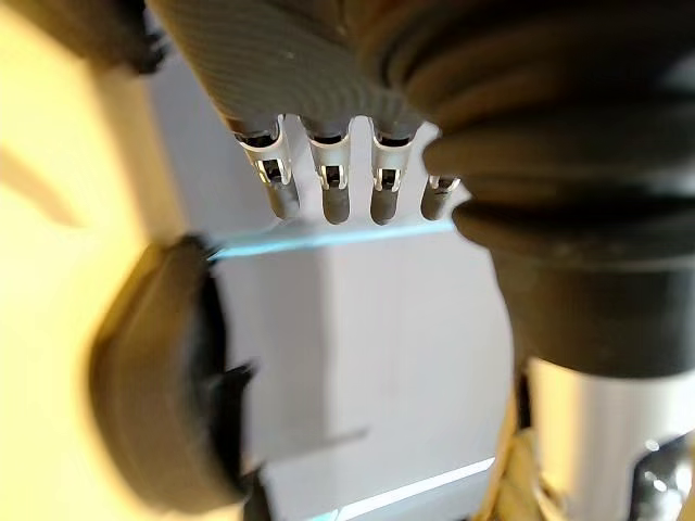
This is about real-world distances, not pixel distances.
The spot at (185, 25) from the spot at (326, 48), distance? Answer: 0.031m
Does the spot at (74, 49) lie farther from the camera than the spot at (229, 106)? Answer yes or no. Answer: yes
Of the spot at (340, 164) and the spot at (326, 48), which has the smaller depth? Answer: the spot at (326, 48)
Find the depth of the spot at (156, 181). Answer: 0.362m
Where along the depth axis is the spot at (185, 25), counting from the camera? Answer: 0.071m
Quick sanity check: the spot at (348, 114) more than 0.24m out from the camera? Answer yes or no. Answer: no
